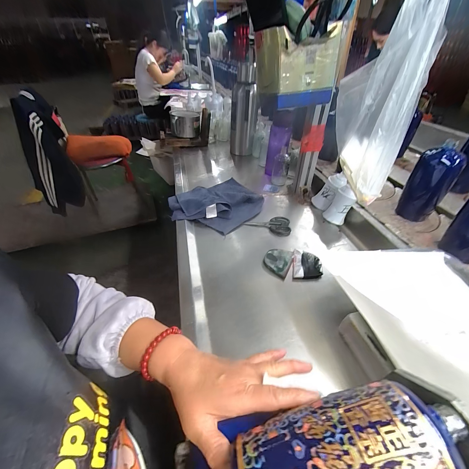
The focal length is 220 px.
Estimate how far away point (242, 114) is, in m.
0.873
